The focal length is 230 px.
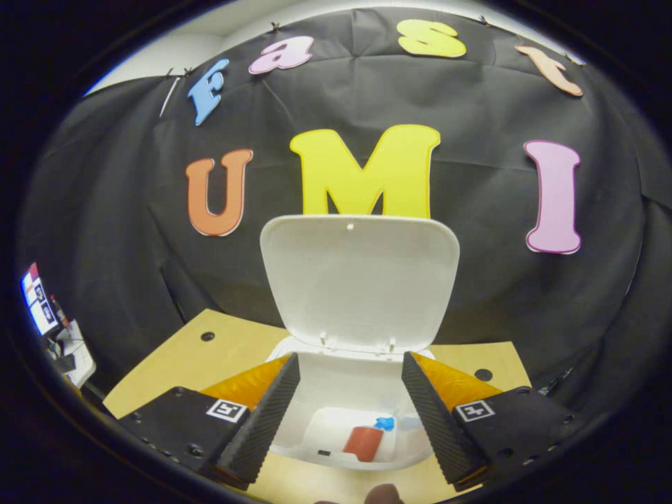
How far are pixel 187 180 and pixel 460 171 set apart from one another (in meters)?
0.81

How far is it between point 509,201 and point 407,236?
38.3 cm

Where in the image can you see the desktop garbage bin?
(351, 449)

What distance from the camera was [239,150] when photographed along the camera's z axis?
21.72 inches

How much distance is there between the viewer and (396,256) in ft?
0.62

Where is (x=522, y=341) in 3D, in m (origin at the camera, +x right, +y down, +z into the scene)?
(0.556, 0.284, 0.461)

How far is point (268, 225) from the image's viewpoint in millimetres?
194

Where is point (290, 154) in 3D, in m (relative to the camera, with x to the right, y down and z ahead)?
(-0.111, -0.273, 0.510)

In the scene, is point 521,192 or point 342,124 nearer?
point 521,192

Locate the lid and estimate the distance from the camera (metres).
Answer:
[360,283], 0.213 metres

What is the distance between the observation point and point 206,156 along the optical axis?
0.59 metres

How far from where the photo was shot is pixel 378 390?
0.909 ft

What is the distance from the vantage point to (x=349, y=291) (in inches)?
8.67

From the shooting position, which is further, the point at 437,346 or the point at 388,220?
the point at 437,346

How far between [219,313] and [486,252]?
899 millimetres

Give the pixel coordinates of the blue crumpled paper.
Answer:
[383, 423]

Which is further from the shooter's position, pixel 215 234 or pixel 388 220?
pixel 215 234

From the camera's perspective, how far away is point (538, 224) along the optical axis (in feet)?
1.16

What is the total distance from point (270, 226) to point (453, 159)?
0.41m

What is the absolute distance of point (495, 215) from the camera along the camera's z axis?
1.306 ft
